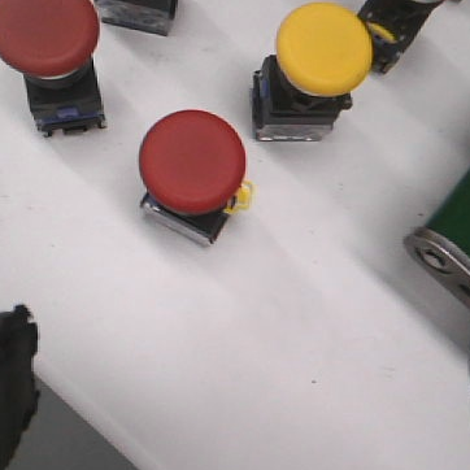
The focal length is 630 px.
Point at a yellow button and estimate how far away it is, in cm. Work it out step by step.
Position in the image: (325, 44)
Endpoints: (277, 49), (371, 49)
Apparent span = 371 − 277 = 94 px
Real span ≈ 3.7 cm
Depth = focal length × real span / apparent span = 630 × 3.7 / 94 = 24.8 cm
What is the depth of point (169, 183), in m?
0.221
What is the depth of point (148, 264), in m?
0.286
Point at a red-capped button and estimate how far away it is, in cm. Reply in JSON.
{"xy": [42, 18], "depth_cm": 22.5}
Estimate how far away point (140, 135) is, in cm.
29.8
